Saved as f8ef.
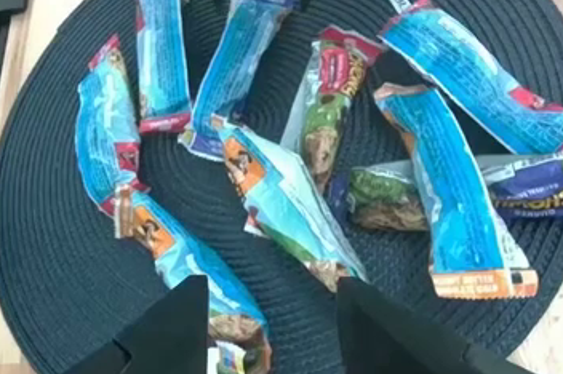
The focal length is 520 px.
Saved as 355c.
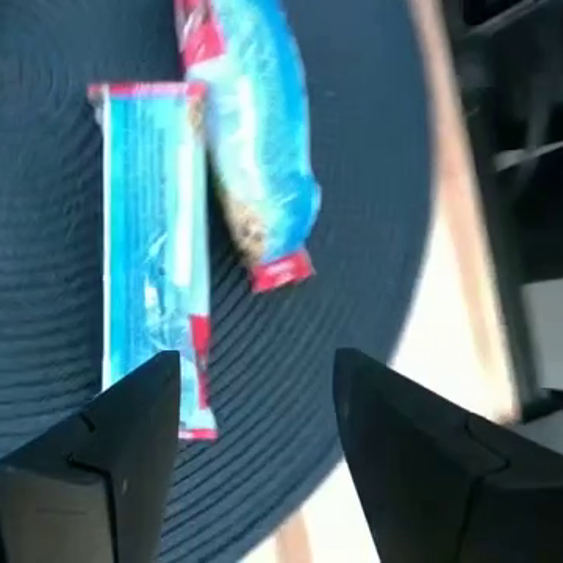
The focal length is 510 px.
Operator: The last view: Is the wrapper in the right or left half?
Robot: left
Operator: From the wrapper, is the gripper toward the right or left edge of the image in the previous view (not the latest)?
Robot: left
